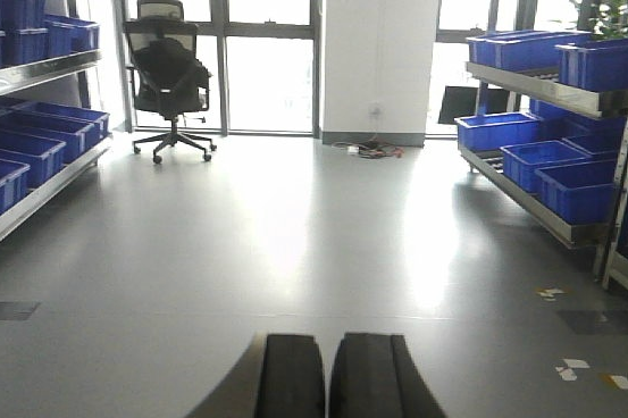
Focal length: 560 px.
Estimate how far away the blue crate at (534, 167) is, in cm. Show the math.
Actual size ≈ 42.9 cm
Edges: (504, 171), (582, 161)
Apparent size = √((582 − 504)² + (171 − 161)²) = 79 px
Distance from the camera = focal length × actual size / apparent size = 560 × 42.9 / 79 = 304.1 cm
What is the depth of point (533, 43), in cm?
314.8
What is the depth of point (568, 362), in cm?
181.0
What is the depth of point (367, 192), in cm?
354.7
